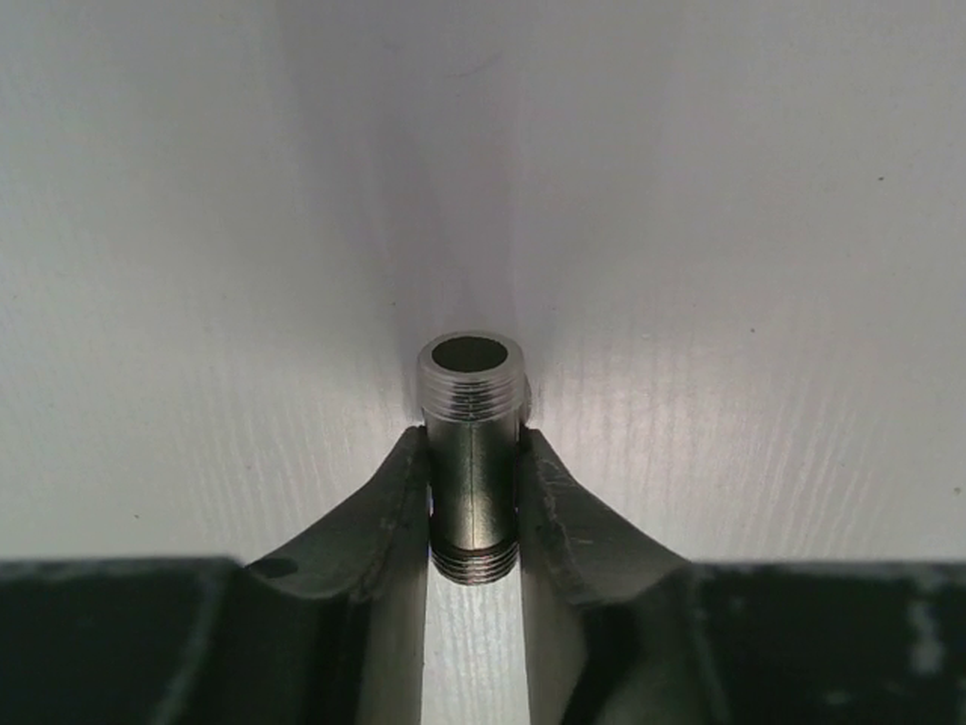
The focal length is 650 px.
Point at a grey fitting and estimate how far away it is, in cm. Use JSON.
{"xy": [473, 388], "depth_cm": 11.3}
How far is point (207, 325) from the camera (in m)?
0.14
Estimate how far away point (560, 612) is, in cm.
7.2
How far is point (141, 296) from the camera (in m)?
0.14
